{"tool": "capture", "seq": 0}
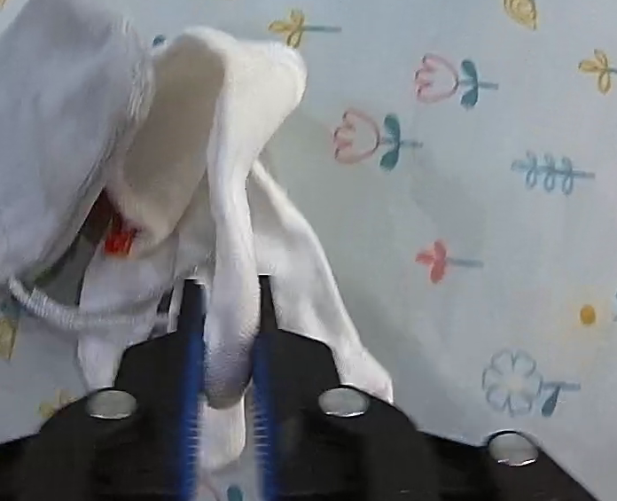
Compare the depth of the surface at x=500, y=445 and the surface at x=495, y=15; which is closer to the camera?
The surface at x=500, y=445.
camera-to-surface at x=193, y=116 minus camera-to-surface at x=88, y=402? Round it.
4 centimetres.
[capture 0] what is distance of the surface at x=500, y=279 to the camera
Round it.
14 centimetres.
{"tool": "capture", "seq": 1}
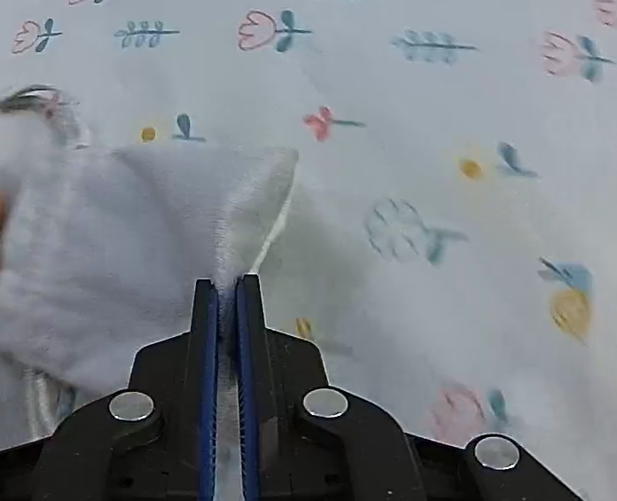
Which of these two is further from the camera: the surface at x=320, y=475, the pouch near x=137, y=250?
The pouch near x=137, y=250.
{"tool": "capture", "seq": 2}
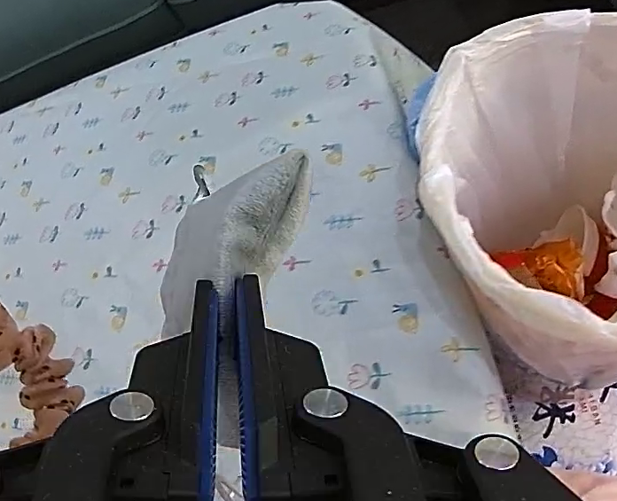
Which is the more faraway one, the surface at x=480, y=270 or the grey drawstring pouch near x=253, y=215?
The surface at x=480, y=270.
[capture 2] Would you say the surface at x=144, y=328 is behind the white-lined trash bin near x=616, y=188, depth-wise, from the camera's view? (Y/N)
N.
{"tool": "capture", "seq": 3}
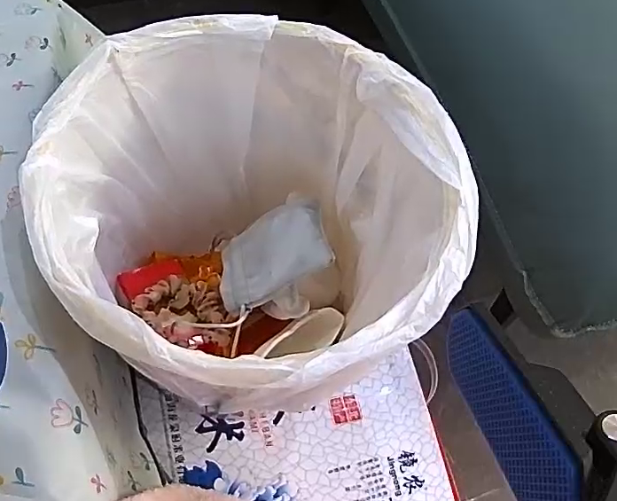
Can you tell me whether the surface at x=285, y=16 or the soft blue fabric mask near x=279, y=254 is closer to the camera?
The soft blue fabric mask near x=279, y=254.
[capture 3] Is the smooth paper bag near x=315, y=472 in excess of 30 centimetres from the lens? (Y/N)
Y.
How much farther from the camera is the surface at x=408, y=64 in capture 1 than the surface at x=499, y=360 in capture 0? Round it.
2 centimetres.
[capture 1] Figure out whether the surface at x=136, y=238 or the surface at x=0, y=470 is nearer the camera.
The surface at x=0, y=470.
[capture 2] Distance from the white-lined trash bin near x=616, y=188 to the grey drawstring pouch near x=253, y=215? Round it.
42 centimetres.
